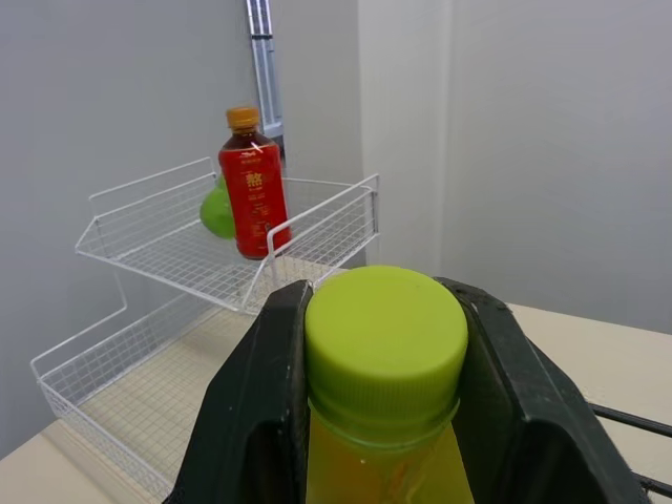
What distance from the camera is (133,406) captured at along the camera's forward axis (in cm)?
44.6

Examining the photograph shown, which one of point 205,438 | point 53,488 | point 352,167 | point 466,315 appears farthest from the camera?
point 352,167

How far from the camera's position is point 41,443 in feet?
1.36

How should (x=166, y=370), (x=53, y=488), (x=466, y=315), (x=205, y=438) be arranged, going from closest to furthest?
(x=205, y=438)
(x=466, y=315)
(x=53, y=488)
(x=166, y=370)

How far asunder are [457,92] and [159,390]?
743 mm

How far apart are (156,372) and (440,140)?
2.392 feet

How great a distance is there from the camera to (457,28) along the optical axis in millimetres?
781

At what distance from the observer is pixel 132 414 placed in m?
0.44

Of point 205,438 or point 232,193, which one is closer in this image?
point 205,438

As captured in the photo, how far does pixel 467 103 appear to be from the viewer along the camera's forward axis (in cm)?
82.2

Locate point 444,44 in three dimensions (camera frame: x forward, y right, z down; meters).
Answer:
(0.835, 0.219, -0.422)

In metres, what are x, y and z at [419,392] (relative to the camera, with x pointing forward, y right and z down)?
(0.068, 0.014, 0.023)

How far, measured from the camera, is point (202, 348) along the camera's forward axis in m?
0.54

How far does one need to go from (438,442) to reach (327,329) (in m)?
0.03

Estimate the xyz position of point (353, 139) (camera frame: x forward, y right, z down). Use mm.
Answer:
(716, 28, -196)

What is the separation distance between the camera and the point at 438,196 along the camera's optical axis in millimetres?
975

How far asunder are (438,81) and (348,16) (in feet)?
0.95

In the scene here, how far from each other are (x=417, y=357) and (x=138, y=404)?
1.540ft

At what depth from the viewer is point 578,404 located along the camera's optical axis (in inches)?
2.42

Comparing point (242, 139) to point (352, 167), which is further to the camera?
point (352, 167)

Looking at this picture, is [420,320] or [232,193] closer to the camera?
[420,320]

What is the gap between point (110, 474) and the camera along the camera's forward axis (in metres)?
0.38
